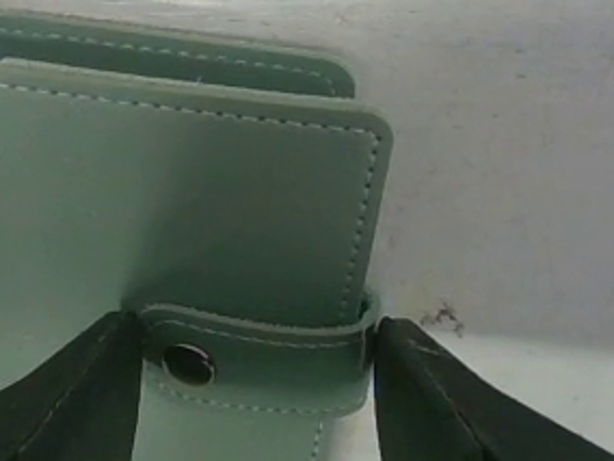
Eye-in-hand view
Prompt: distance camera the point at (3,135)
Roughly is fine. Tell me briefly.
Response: I'd say 13cm.

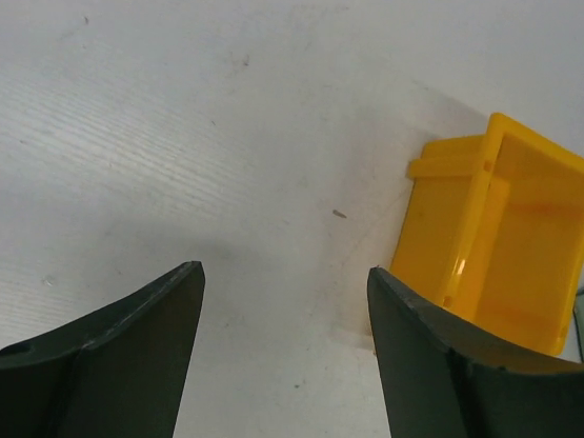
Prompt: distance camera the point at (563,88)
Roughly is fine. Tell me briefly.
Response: I'd say 38cm.

